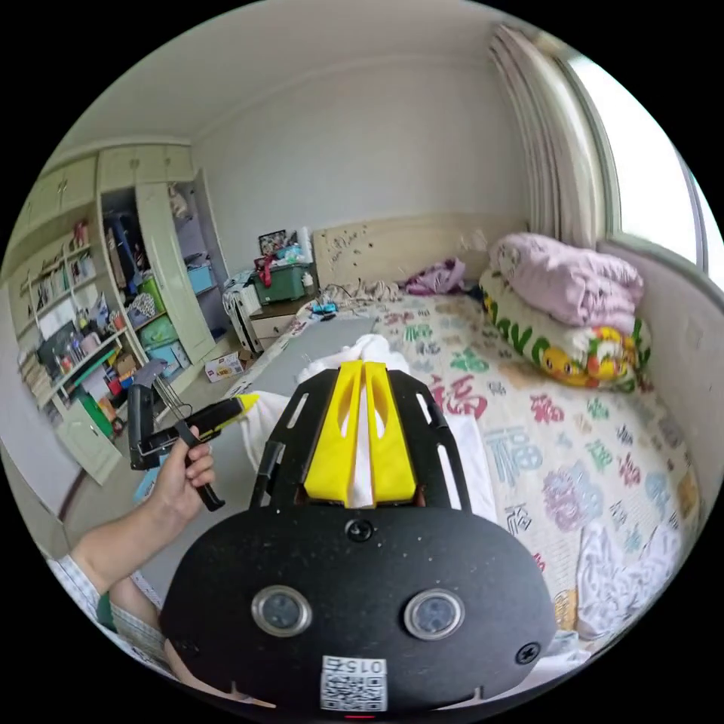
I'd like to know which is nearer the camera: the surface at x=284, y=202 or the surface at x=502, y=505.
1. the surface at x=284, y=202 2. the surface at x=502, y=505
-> 2.
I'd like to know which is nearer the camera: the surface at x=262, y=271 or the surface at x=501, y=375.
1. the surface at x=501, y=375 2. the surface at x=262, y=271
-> 1.
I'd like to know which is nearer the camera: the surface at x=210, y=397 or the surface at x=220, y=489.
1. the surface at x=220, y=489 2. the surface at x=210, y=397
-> 1.
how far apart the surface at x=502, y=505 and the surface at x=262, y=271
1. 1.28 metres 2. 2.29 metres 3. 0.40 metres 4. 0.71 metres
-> 2.
